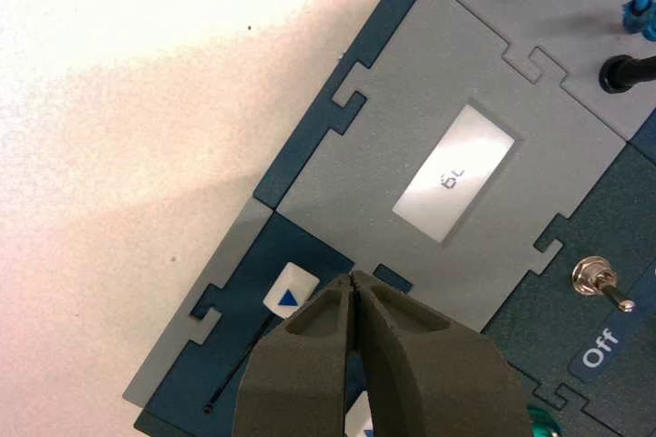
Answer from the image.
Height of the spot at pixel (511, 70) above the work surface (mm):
88
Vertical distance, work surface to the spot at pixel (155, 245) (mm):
0
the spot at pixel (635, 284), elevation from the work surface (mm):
89
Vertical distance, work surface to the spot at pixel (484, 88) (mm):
87
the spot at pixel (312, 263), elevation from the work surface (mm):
88
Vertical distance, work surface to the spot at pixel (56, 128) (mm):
0
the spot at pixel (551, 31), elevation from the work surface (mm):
88
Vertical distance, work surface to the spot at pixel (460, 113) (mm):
87
